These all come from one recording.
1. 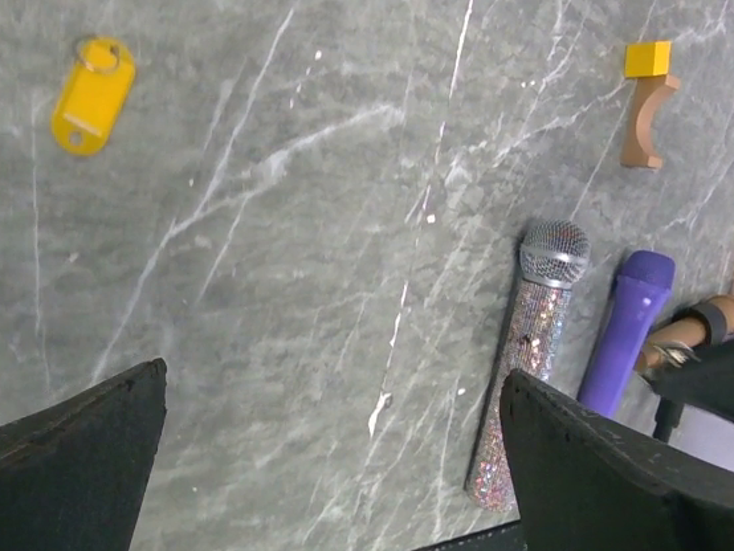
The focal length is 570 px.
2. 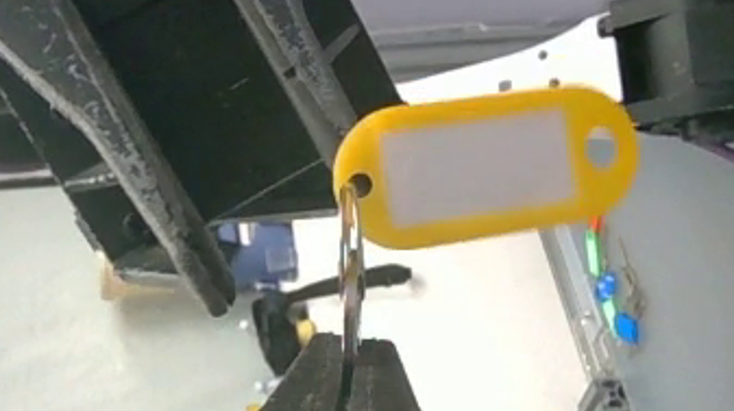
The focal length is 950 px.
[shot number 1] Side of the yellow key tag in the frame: left.
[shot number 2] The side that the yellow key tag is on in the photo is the right.
